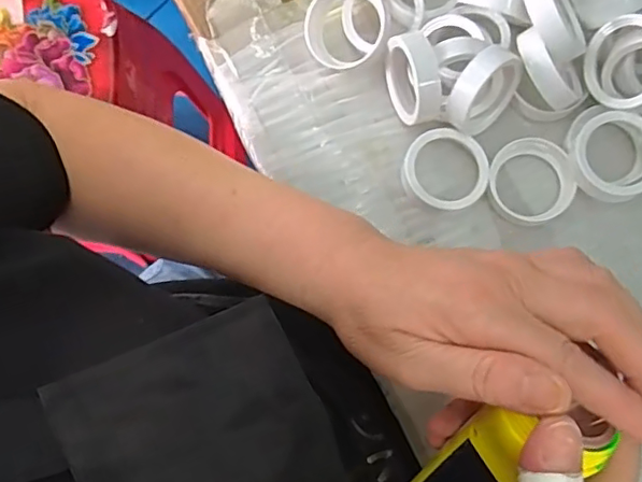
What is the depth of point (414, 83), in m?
0.350
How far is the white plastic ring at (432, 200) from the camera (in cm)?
36.8
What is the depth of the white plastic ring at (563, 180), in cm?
36.7
